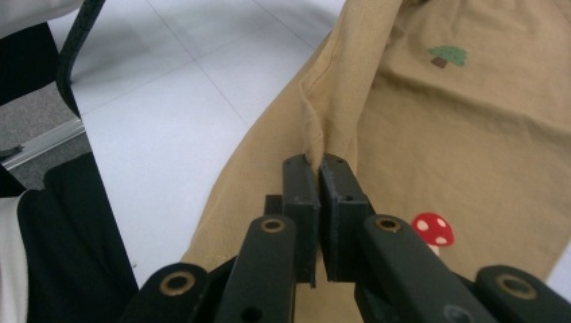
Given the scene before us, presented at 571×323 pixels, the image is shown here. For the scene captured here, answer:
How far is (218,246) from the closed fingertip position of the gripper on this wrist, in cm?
7.6

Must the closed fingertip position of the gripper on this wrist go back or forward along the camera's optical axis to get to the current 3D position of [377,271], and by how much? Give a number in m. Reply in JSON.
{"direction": "back", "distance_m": 0.050}

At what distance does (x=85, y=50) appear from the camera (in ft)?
0.96

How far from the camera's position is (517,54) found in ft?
0.74

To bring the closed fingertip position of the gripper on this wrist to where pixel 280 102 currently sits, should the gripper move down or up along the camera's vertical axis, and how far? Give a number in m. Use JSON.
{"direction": "up", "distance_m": 0.053}

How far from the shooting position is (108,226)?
279mm

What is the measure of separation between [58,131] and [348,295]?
1.29 m

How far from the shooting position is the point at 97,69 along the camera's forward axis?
0.28 m

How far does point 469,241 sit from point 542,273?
0.04m

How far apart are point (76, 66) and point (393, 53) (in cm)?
29.2

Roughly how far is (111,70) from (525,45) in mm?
357

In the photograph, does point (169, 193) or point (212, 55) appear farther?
point (212, 55)

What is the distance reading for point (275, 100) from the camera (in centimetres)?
22.8

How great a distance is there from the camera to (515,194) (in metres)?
0.17

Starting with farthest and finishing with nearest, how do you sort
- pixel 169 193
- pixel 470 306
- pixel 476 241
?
1. pixel 169 193
2. pixel 476 241
3. pixel 470 306

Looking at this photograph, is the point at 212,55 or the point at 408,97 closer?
the point at 408,97

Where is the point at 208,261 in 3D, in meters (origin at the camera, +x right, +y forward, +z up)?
(-0.040, 0.155, -0.053)

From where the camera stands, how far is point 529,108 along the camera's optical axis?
198mm

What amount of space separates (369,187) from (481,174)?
2.71 inches

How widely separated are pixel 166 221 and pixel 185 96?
0.11 metres

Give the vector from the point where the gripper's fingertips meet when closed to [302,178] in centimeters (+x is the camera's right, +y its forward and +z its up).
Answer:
(-0.3, -1.9, 0.3)

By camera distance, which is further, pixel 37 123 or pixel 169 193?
pixel 37 123

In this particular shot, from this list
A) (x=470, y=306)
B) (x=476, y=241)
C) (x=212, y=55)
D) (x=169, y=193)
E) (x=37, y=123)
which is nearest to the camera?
(x=470, y=306)

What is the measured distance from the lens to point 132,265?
0.17 meters

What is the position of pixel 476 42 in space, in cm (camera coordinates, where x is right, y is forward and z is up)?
(15.6, 23.6, 9.8)

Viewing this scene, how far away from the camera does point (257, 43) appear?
274 mm

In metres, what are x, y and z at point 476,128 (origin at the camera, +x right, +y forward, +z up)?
(0.128, 0.194, 0.022)
